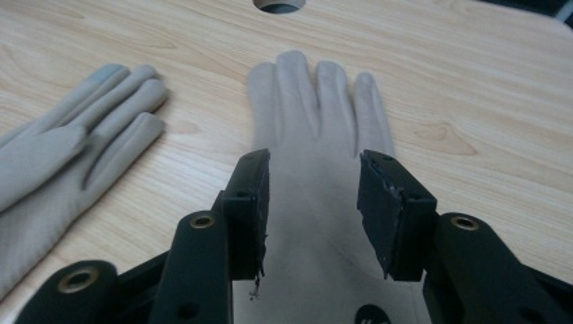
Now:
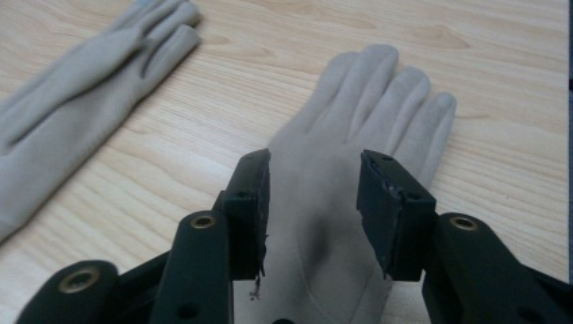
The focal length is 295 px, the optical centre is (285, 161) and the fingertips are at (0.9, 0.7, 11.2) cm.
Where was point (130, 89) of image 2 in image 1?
[64, 207]
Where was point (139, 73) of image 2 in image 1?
[79, 184]
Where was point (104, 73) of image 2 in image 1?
[31, 188]
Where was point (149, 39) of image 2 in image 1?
[96, 136]
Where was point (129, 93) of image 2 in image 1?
[62, 212]
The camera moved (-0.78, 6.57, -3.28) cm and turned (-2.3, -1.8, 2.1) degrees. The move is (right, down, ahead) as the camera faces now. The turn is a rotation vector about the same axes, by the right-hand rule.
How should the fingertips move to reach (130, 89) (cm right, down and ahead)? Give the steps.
In image 1: (64, 207)
Lens distortion: small
Without the rotation = (64, 207) rotated by (2.3, 1.8, -2.1) degrees = (81, 202)
Shift in y = 202 - 89 = 113 px
Pixels from centre = 202 - 161 = 41 px
Depth = (focal length * move down - pixels from centre * move ahead) / shift = (295 * 6.57 - 41 * (-3.28)) / 113 = (1938.15 - (-134.48)) / 113 = 2072.63 / 113 = 18.3 cm
Right of the camera = (x - centre x) * depth / focal length = (130 - 285) * 18.3 / 295 = -9.6 cm
Down from the camera = (y - centre y) * depth / focal length = (89 - 161) * 18.3 / 295 = -4.5 cm
From the fingertips = (right, down, depth) - fingertips = (-9.6, -4.5, 18.3) - (0.9, 0.7, 11.2) = (-10.5, -5.2, 7.1) cm
Is that point where the fingertips would close? no
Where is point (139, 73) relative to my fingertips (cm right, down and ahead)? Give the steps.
In image 1: (79, 184)
Lens distortion: small
Without the rotation = (79, 184) rotated by (2.3, 1.8, -2.1) degrees = (94, 179)
Shift in y = 179 - 73 = 106 px
Pixels from centre = 179 - 161 = 18 px
Depth = (focal length * move down - pixels from centre * move ahead) / shift = (295 * 6.57 - 18 * (-3.28)) / 106 = (1938.15 - (-59.04)) / 106 = 1997.19 / 106 = 18.8 cm
Right of the camera = (x - centre x) * depth / focal length = (139 - 285) * 18.8 / 295 = -9.3 cm
Down from the camera = (y - centre y) * depth / focal length = (73 - 161) * 18.8 / 295 = -5.6 cm
From the fingertips = (right, down, depth) - fingertips = (-9.3, -5.6, 18.8) - (0.9, 0.7, 11.2) = (-10.2, -6.3, 7.6) cm
Is that point where the fingertips would close? no
